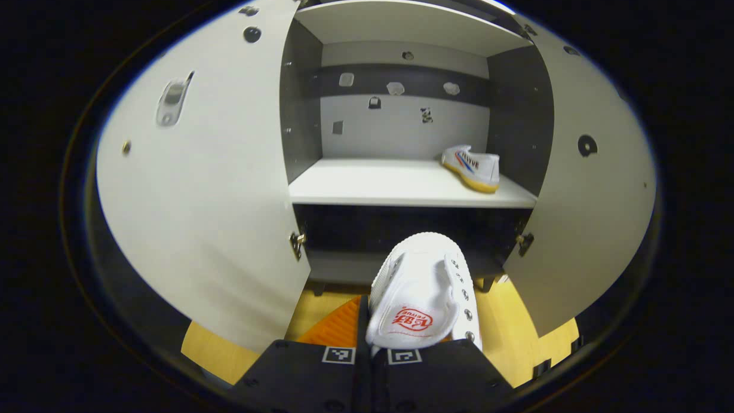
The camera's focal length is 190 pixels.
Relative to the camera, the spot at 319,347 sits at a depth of 6.3 cm.
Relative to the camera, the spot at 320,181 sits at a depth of 34.2 cm.
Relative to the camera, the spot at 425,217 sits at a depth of 54.1 cm.
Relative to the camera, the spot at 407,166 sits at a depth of 43.5 cm.
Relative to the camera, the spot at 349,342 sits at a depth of 7.2 cm.
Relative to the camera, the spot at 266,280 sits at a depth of 22.9 cm.
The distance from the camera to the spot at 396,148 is 50.8 cm.
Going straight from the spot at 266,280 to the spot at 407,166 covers 38.9 cm.
